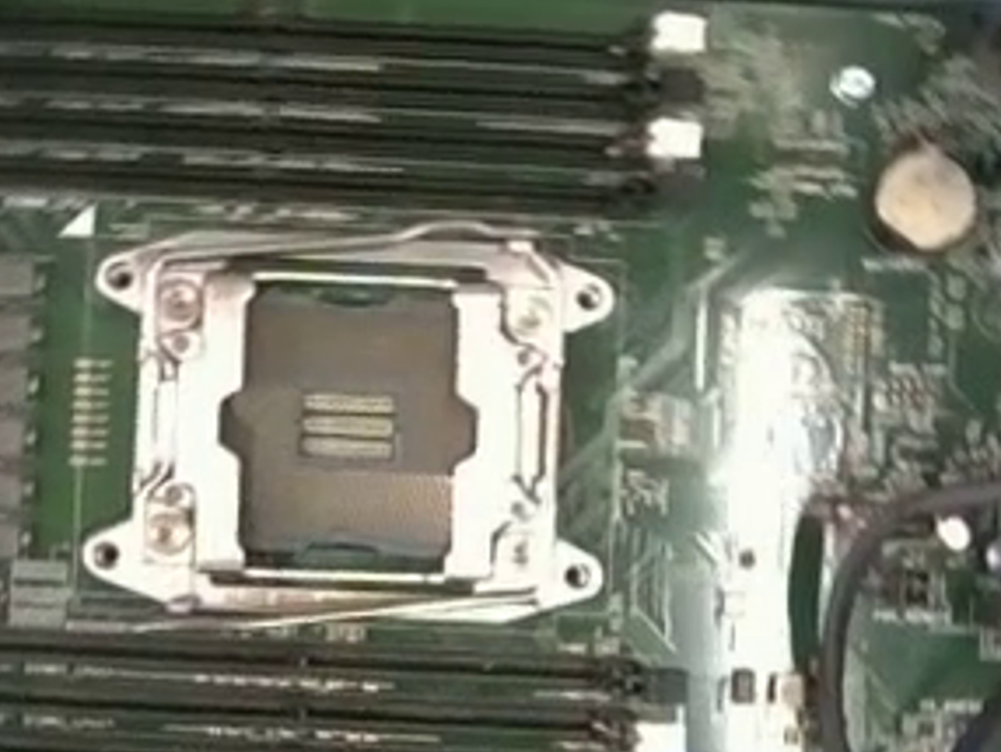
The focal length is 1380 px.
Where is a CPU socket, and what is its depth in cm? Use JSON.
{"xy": [348, 410], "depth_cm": 27.9}
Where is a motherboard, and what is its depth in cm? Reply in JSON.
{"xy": [222, 435], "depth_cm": 27.7}
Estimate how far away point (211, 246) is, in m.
0.279
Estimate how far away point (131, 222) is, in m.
0.283
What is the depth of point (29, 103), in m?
0.282
